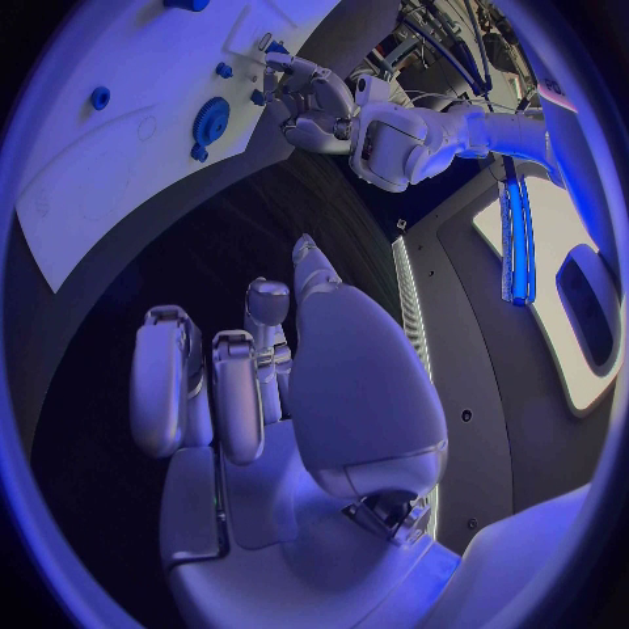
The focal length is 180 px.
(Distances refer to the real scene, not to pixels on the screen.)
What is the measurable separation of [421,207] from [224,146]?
3002 millimetres

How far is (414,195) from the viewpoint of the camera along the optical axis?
7.255 ft

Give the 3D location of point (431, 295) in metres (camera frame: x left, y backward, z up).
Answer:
(-1.372, -1.694, 0.166)

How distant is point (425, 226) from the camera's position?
2.242 meters

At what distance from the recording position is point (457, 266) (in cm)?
153.3

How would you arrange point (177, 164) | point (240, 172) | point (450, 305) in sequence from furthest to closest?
point (450, 305) > point (240, 172) > point (177, 164)

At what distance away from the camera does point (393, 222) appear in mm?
2458

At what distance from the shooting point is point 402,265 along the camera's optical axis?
2.250 m

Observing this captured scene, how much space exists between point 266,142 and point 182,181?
292 mm

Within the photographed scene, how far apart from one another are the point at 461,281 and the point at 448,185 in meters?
1.484

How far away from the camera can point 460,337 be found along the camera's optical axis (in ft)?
4.083

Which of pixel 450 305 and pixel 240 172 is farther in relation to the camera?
pixel 450 305

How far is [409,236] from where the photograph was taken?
7.989ft

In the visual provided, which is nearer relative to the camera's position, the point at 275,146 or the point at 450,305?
the point at 275,146

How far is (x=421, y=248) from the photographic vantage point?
2127 millimetres

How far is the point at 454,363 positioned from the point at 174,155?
1846 mm

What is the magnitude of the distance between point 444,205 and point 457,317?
1.678 metres

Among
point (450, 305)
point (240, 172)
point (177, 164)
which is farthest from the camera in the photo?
point (450, 305)

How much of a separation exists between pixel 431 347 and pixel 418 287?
0.708 m

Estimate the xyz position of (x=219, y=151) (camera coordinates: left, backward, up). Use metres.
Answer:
(0.163, -0.246, 0.238)

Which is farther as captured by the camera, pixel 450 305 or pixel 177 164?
pixel 450 305

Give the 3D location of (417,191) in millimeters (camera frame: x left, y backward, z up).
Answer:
(-1665, -2171, 1503)

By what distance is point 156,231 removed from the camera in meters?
0.236
